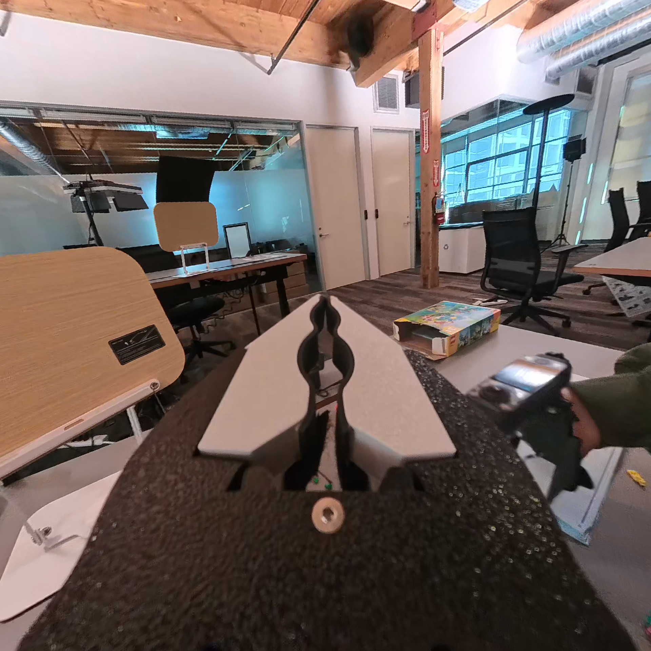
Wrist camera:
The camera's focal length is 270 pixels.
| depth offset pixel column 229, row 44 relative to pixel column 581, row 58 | -2.4 ft |
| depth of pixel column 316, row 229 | 14.0 ft |
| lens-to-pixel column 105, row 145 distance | 9.8 ft |
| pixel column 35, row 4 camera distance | 7.7 ft |
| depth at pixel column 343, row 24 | 11.6 ft |
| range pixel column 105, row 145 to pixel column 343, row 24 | 10.9 ft |
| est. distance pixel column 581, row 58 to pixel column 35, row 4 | 20.7 ft |
